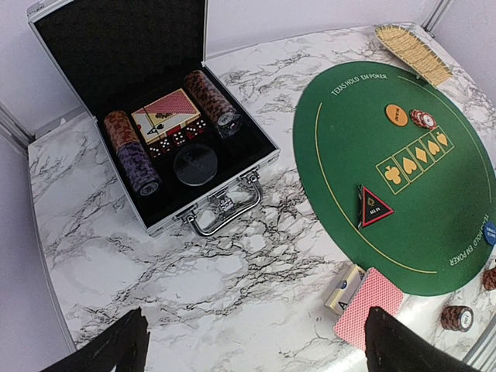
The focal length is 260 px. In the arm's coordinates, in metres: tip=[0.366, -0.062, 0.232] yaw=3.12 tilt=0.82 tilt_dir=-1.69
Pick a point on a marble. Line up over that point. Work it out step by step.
Marble: at (231, 300)
Going straight down, the gripper lands at: (239, 303)
Gap right in the picture ≈ -0.009 m
Gap up in the picture ≈ 0.004 m
Picture right, in the arm's axes = (cos(yaw), sin(yaw)) = (cos(3.12), sin(3.12)) = (-1.000, 0.022)
Picture up, in the arm's axes = (-sin(yaw), cos(yaw)) = (-0.022, -1.000)
Move = gap right × picture right + gap up × picture up = -0.009 × (-1.000, 0.022) + 0.004 × (-0.022, -1.000) = (0.009, -0.004) m
Goal = tip + move = (0.366, -0.062) + (0.009, -0.004) = (0.375, -0.066) m
Distance to move = √(0.009² + (-0.004)²) = 0.010 m
Already lined up (within 0.02 m)? 0.010 < 0.02, so yes
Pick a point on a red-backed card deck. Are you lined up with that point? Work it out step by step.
Red-backed card deck: at (377, 291)
Going straight down, the gripper lands at: (239, 303)
Gap right in the picture ≈ 0.169 m
Gap up in the picture ≈ 0.004 m
Picture right, in the arm's axes = (cos(yaw), sin(yaw)) = (cos(3.12), sin(3.12)) = (-1.000, 0.022)
Picture up, in the arm's axes = (-sin(yaw), cos(yaw)) = (-0.022, -1.000)
Move = gap right × picture right + gap up × picture up = 0.169 × (-1.000, 0.022) + 0.004 × (-0.022, -1.000) = (-0.169, 0.000) m
Goal = tip + move = (0.366, -0.062) + (-0.169, 0.000) = (0.197, -0.062) m
Distance to move = √((-0.169)² + 0.000²) = 0.169 m
Lined up (within 0.02 m)? 0.169 ≥ 0.02, so no
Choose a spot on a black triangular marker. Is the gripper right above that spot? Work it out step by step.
Black triangular marker: at (376, 209)
Going straight down, the gripper lands at: (239, 303)
Gap right in the picture ≈ 0.196 m
Gap up in the picture ≈ 0.118 m
Picture right, in the arm's axes = (cos(yaw), sin(yaw)) = (cos(3.12), sin(3.12)) = (-1.000, 0.022)
Picture up, in the arm's axes = (-sin(yaw), cos(yaw)) = (-0.022, -1.000)
Move = gap right × picture right + gap up × picture up = 0.196 × (-1.000, 0.022) + 0.118 × (-0.022, -1.000) = (-0.199, -0.114) m
Goal = tip + move = (0.366, -0.062) + (-0.199, -0.114) = (0.167, -0.176) m
Distance to move = √((-0.199)² + (-0.114)²) = 0.229 m
Lined up (within 0.02 m)? 0.229 ≥ 0.02, so no
